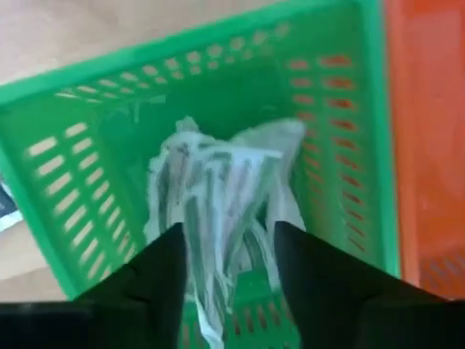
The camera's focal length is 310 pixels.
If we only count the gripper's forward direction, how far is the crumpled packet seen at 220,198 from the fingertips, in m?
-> 0.008 meters
